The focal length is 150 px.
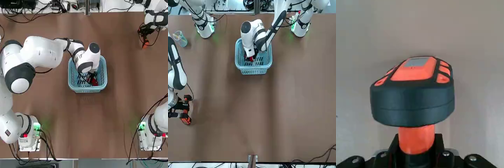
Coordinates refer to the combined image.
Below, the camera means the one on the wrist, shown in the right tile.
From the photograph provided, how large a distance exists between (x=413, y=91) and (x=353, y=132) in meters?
0.162

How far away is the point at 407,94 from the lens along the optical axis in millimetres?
105

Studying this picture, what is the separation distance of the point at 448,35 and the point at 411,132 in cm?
13.9

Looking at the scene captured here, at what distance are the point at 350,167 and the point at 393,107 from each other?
0.046 m

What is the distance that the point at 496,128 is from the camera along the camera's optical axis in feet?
0.657

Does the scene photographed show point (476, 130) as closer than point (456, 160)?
No

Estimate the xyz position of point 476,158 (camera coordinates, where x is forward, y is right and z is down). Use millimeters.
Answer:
(98, 38, 50)

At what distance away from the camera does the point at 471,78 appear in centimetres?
20.2

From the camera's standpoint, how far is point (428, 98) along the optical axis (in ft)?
0.347

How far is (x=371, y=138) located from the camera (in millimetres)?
219

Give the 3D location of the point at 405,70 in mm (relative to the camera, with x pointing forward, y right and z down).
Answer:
(136, -13, -12)

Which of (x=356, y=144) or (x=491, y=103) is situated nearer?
(x=491, y=103)

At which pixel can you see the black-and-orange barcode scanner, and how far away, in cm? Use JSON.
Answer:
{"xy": [413, 95], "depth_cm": 10.5}

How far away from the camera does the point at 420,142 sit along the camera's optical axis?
0.402 ft

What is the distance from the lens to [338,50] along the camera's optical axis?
21.9 centimetres

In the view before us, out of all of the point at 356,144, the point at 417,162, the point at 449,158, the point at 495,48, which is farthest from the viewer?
the point at 356,144

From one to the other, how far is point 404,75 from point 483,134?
0.146m

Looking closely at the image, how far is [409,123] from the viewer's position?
0.106m
